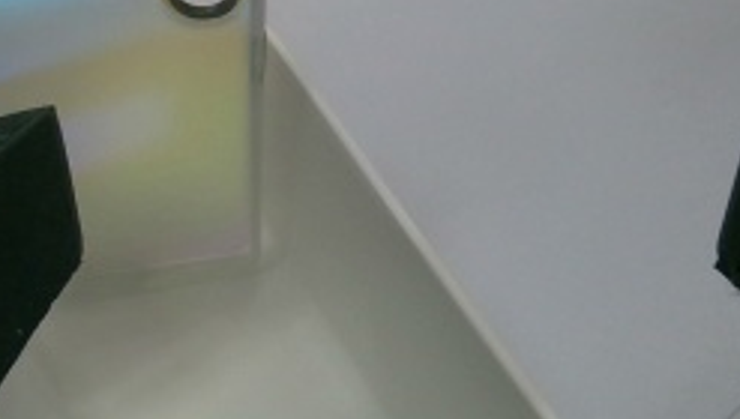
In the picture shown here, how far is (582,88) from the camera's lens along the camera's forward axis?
31.5 centimetres

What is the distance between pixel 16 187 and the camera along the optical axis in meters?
0.07

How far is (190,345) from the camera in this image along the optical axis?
22.2 cm

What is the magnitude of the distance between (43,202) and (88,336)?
157 millimetres

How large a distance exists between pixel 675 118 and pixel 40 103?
277mm

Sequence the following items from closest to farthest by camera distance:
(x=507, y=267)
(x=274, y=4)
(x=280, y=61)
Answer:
1. (x=280, y=61)
2. (x=507, y=267)
3. (x=274, y=4)

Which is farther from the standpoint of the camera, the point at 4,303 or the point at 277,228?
the point at 277,228

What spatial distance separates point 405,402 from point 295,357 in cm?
4.7

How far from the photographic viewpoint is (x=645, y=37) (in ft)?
1.12

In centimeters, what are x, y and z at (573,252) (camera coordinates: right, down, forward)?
(8.2, 1.7, 26.5)

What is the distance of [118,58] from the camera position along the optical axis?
0.15m

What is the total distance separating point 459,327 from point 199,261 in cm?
11.8

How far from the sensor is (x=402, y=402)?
0.20 metres

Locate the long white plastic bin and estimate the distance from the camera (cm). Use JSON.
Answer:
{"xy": [426, 321], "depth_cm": 16.0}

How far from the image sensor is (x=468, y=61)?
0.31 meters

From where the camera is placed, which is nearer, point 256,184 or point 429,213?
point 256,184

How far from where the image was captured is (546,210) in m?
0.27

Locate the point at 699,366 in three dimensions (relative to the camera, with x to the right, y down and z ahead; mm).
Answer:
(123, 58, 246)

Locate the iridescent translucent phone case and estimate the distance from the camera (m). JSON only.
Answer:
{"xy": [94, 79], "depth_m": 0.155}
